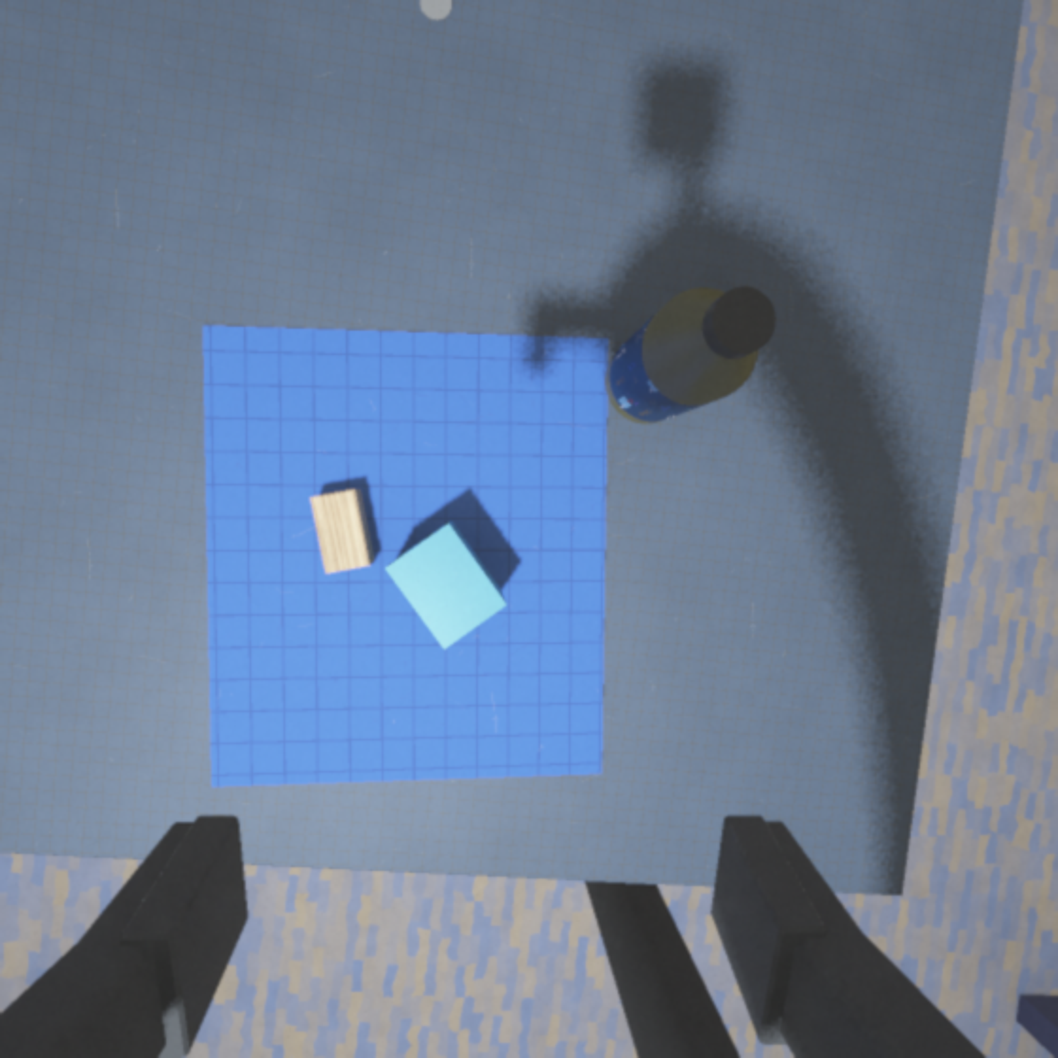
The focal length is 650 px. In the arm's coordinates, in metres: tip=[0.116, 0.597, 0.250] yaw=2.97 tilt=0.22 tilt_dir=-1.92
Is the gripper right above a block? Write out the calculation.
Block: at (446, 584)
Spot straight below the gripper: (472, 596)
Gap right in the image ≈ -0.015 m
Gap up in the image ≈ 0.006 m
Image right, in the arm's axes = (cos(yaw), sin(yaw)) = (cos(2.97), sin(2.97)) = (-0.985, 0.171)
Image up, in the arm's axes = (-sin(yaw), cos(yaw)) = (-0.171, -0.985)
Move = gap right × image right + gap up × image up = -0.015 × (-0.985, 0.171) + 0.006 × (-0.171, -0.985) = (0.014, -0.008) m
Goal = tip + move = (0.116, 0.597) + (0.014, -0.008) = (0.130, 0.589) m
Length of the move = √(0.014² + (-0.008)²) = 0.016 m
Lined up (within 0.02 m)? 0.016 < 0.02, so yes
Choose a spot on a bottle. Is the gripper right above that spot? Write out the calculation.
Bottle: at (690, 354)
Spot straight below the gripper: (472, 596)
Gap right in the image ≈ 0.104 m
Gap up in the image ≈ 0.135 m
Image right, in the arm's axes = (cos(yaw), sin(yaw)) = (cos(2.97), sin(2.97)) = (-0.985, 0.171)
Image up, in the arm's axes = (-sin(yaw), cos(yaw)) = (-0.171, -0.985)
Move = gap right × image right + gap up × image up = 0.104 × (-0.985, 0.171) + 0.135 × (-0.171, -0.985) = (-0.126, -0.115) m
Goal = tip + move = (0.116, 0.597) + (-0.126, -0.115) = (-0.010, 0.482) m
Length of the move = √((-0.126)² + (-0.115)²) = 0.171 m
Lined up (within 0.02 m)? 0.171 ≥ 0.02, so no
